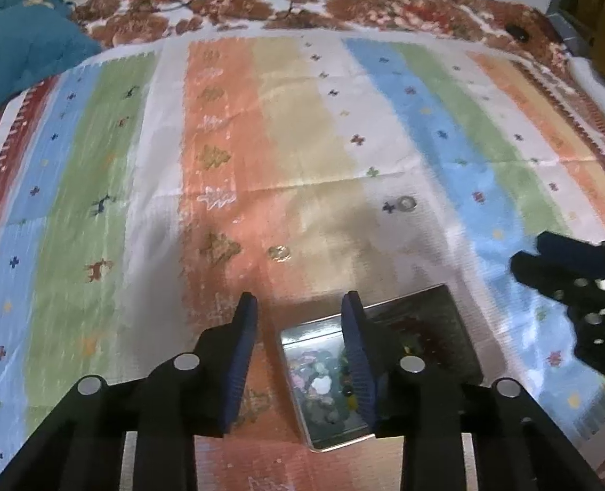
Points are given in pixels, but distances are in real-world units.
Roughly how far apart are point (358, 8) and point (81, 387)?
3.003ft

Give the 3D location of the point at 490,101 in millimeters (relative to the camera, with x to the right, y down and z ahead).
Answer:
(381, -281, 534)

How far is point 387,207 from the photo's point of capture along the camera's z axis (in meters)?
0.367

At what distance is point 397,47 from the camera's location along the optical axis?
604 mm

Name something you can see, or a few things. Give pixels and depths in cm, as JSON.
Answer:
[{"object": "striped woven cloth", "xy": [106, 201], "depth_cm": 33.5}]

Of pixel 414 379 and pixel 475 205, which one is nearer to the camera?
pixel 414 379

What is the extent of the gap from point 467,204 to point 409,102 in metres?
0.214

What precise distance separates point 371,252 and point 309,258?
66mm

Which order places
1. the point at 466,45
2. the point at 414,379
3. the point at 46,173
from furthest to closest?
the point at 466,45 > the point at 46,173 > the point at 414,379

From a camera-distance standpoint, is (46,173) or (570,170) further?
(570,170)

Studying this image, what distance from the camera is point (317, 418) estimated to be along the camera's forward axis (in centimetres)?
24.2

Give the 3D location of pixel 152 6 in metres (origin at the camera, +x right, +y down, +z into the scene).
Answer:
(-0.383, -0.602, 0.603)

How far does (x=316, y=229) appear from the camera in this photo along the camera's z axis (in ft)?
1.133

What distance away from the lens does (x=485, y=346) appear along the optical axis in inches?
11.00

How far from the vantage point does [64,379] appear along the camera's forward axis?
22.7cm

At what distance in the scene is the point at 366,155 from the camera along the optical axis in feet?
1.342

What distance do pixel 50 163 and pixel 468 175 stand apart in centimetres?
60.1

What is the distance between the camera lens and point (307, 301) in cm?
30.1
